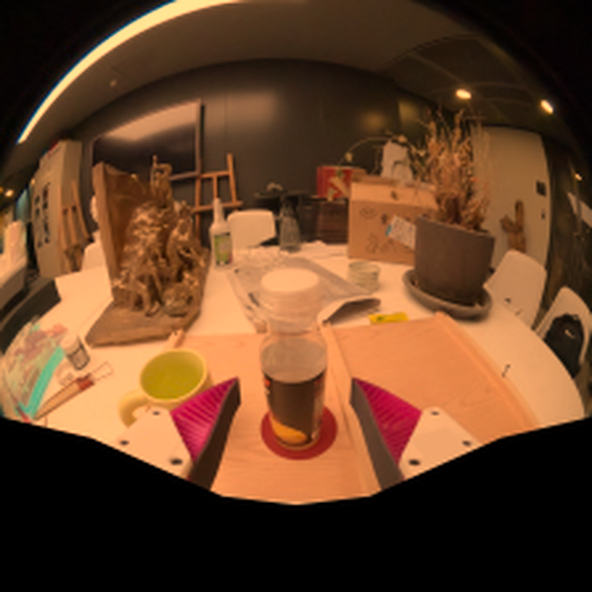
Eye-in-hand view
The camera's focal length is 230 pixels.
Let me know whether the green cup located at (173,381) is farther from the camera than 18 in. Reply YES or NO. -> NO.
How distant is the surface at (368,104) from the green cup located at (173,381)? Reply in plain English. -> I'd say 117.9 in.
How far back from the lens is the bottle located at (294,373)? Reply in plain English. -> The depth is 6.1 in.
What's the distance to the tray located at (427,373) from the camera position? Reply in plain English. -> I'd say 12.0 in.
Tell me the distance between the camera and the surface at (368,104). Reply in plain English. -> Depth: 73.4 in.
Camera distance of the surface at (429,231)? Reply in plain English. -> It's 17.2 in away.
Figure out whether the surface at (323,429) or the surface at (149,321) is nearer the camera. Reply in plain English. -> The surface at (323,429) is in front.
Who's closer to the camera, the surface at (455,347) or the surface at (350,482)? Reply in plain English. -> The surface at (350,482) is closer.
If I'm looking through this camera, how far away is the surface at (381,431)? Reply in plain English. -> The depth is 3.3 in.
